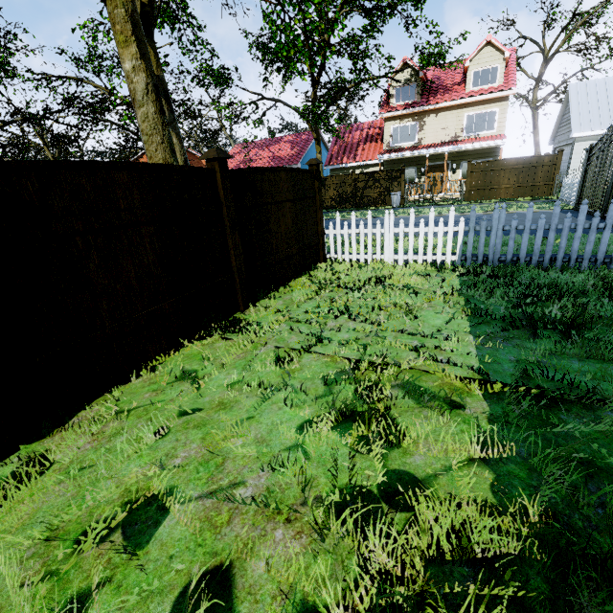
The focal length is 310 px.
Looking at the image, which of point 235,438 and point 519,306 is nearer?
point 235,438

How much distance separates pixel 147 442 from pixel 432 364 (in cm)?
246

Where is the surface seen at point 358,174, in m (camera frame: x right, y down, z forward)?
(3.69, -9.31, 21.67)

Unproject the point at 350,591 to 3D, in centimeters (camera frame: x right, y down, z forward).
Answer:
(18, 119, 128)

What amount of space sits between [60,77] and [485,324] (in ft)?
120

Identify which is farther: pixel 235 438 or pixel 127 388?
pixel 127 388

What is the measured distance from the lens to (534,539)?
1.43 metres

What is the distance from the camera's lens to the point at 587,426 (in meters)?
2.11

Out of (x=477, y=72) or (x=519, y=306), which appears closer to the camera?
(x=519, y=306)

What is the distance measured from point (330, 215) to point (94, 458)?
20.1 m

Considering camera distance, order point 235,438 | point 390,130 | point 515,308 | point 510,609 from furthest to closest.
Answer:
point 390,130, point 515,308, point 235,438, point 510,609

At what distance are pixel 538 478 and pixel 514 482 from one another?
5.8 inches

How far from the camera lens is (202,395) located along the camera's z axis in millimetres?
2816

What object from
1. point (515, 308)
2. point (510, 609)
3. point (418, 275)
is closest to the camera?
point (510, 609)

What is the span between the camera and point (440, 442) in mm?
1993

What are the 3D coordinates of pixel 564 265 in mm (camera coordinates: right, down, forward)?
(4698, -741, 5578)

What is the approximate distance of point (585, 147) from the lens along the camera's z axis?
19.3 m

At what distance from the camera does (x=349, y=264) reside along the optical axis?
6980 mm

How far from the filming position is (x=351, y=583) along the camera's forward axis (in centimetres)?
134

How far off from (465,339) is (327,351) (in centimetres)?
151

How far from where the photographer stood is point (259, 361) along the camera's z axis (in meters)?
3.29

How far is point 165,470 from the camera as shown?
1.90m

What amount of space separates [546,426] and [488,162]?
20797 mm
